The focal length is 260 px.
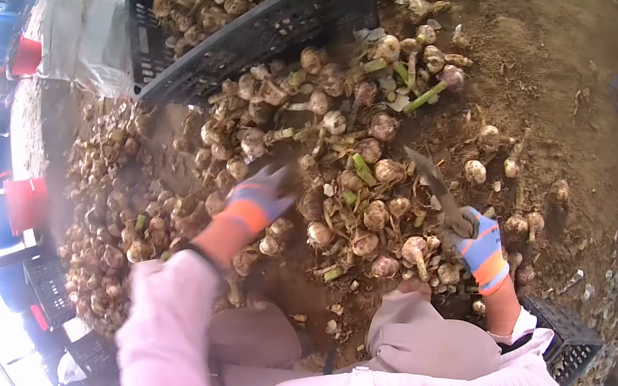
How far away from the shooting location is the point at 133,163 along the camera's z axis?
26.00 inches

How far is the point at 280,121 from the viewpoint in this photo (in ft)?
1.67

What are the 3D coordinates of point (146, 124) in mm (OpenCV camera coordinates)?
(-460, -180, 596)

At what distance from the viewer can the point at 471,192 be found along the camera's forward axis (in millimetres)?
431

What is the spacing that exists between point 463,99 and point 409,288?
15.70 inches

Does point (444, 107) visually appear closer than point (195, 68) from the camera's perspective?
No

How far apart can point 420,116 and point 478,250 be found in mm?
282

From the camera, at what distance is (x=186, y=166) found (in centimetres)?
59.7

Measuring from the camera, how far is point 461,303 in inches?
18.84

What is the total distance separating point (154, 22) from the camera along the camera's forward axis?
0.38 meters

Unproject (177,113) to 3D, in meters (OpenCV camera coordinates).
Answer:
(-0.345, -0.198, 0.579)

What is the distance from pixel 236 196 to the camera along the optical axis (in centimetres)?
38.3

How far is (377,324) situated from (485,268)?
311mm

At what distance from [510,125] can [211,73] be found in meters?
0.61

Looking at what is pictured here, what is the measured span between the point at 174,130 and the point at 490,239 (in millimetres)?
713

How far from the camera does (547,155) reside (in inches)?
15.26

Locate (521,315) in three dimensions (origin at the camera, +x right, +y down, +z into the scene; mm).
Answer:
(301, 189, 238)

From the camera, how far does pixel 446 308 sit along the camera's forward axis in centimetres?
50.4

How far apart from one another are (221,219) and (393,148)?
1.104ft
